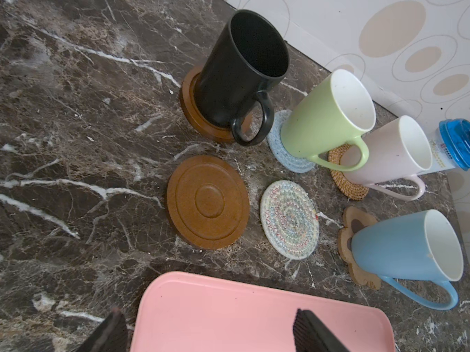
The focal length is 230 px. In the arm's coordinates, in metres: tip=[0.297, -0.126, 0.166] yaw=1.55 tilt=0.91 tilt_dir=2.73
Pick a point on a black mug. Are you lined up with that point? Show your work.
Black mug: at (246, 65)
Spot straight below the gripper: (141, 302)
Gap right in the image ≈ 0.064 m
Gap up in the image ≈ 0.204 m
Image right, in the arm's axes = (cos(yaw), sin(yaw)) = (cos(1.55), sin(1.55)) = (0.021, 1.000)
Image up, in the arm's axes = (-sin(yaw), cos(yaw)) = (-1.000, 0.021)
Move = gap right * image right + gap up * image up = 0.064 * (0.021, 1.000) + 0.204 * (-1.000, 0.021) = (-0.203, 0.068) m
New position = tip + move = (0.297, -0.126) + (-0.203, 0.068) = (0.094, -0.058) m
Distance to move = sqrt((-0.203)^2 + 0.068^2) = 0.214 m
Lined up (within 0.02 m)? 0.214 >= 0.02, so no
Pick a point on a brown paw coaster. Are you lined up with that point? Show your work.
Brown paw coaster: at (357, 220)
Spot straight below the gripper: (141, 302)
Gap right in the image ≈ 0.352 m
Gap up in the image ≈ 0.110 m
Image right, in the arm's axes = (cos(yaw), sin(yaw)) = (cos(1.55), sin(1.55)) = (0.021, 1.000)
Image up, in the arm's axes = (-sin(yaw), cos(yaw)) = (-1.000, 0.021)
Move = gap right * image right + gap up * image up = 0.352 * (0.021, 1.000) + 0.110 * (-1.000, 0.021) = (-0.103, 0.354) m
New position = tip + move = (0.297, -0.126) + (-0.103, 0.354) = (0.194, 0.228) m
Distance to move = sqrt((-0.103)^2 + 0.354^2) = 0.369 m
Lined up (within 0.02 m)? 0.369 >= 0.02, so no
